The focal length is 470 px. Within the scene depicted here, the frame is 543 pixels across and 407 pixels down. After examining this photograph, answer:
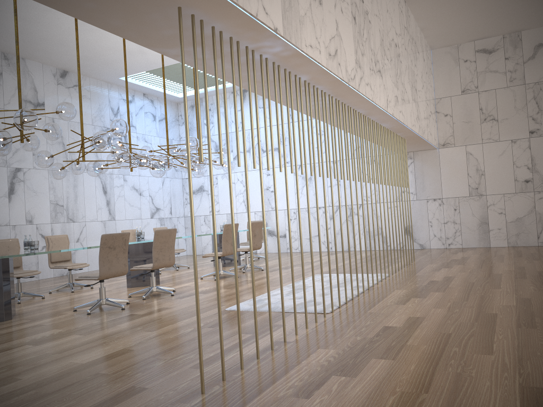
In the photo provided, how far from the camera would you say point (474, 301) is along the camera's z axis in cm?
515

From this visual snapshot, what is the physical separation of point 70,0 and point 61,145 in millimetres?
9213

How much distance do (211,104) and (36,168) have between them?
589 centimetres

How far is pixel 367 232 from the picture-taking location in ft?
41.3

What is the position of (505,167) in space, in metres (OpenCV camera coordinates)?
(5.52, -0.84, 11.09)

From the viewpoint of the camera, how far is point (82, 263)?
27.6 feet

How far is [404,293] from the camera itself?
5897 mm

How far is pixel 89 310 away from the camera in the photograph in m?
5.91

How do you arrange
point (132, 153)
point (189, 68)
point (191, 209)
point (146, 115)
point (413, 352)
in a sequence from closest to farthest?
point (191, 209) → point (413, 352) → point (132, 153) → point (189, 68) → point (146, 115)

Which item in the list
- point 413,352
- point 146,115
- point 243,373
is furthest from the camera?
point 146,115

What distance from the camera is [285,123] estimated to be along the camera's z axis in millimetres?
13704

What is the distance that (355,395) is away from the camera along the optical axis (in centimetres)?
275

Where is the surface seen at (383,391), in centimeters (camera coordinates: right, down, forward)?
(66, 111, 277)

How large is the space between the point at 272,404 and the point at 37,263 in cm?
942

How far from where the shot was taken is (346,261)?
401 inches

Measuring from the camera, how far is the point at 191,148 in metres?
8.97

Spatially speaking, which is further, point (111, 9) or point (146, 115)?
point (146, 115)

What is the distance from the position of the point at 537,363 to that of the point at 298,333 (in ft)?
6.33

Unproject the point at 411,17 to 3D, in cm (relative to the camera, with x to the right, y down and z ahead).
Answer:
(283, -374, 947)

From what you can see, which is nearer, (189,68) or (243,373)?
(243,373)

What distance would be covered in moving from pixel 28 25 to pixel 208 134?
7661 millimetres

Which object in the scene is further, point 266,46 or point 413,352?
point 266,46

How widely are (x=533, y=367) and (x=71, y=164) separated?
7.20 m
